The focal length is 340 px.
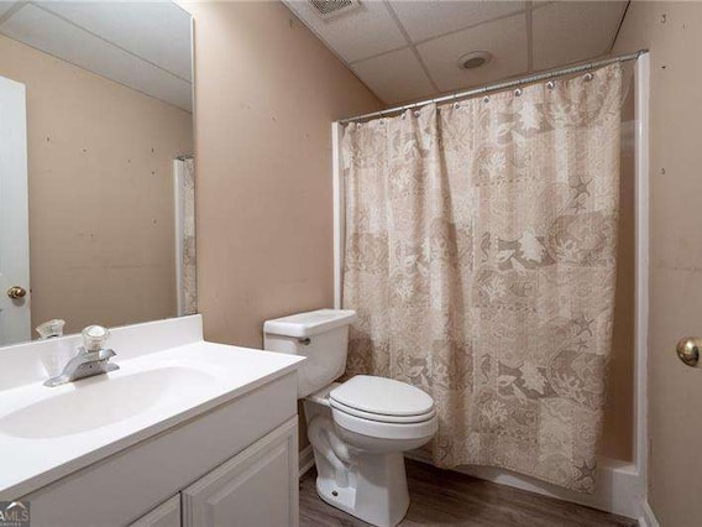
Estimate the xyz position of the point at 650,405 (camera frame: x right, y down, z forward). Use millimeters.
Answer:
(1165, 550, 1319)

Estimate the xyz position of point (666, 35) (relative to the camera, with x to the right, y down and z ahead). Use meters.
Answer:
(1.06, -0.77, 1.14)

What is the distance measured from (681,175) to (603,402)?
90cm

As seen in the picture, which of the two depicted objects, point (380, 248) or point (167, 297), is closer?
point (167, 297)

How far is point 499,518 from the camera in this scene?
1.39 metres

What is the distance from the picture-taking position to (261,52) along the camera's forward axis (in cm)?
148

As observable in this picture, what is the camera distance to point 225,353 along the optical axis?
1.05 m

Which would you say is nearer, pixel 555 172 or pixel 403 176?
pixel 555 172

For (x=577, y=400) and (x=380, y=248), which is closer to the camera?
(x=577, y=400)

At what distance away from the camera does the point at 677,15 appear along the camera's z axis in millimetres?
1050

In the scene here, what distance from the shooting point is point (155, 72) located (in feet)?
3.58

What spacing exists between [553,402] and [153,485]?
1.48m

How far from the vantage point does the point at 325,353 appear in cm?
154

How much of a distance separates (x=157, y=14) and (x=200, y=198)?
60 cm

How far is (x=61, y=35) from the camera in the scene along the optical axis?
87 centimetres

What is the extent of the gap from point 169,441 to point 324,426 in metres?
1.05

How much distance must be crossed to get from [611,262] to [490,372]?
671 millimetres

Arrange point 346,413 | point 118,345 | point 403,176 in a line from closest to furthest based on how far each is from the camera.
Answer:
1. point 118,345
2. point 346,413
3. point 403,176

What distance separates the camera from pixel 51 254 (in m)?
0.85

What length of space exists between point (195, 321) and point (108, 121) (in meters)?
0.66

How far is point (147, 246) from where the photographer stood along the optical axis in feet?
3.53

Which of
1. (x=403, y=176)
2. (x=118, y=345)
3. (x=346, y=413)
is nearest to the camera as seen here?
(x=118, y=345)

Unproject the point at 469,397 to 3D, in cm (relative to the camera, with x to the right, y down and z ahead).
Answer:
(56, 64, 161)
